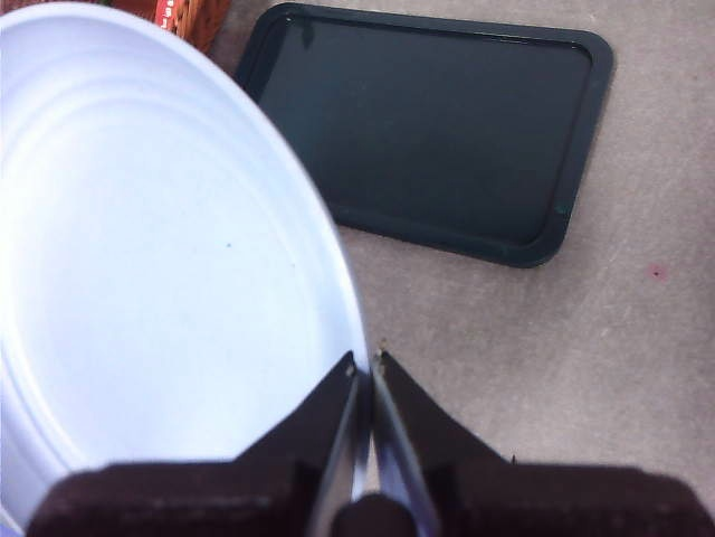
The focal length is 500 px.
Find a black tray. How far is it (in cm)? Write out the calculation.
Position in the image: (431, 123)
Edge pixels: (235, 75), (586, 158)
Apparent size = sqrt((586 - 235)**2 + (158 - 75)**2) = 361 px
True size ~ 27.0 cm
Distance from the camera = focal length * true size / apparent size = 500 * 27.0 / 361 = 37.4 cm
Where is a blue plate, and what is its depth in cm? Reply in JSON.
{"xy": [144, 257], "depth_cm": 16.4}
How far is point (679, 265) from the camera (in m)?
0.288
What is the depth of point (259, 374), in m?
0.158
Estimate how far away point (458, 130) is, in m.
0.342
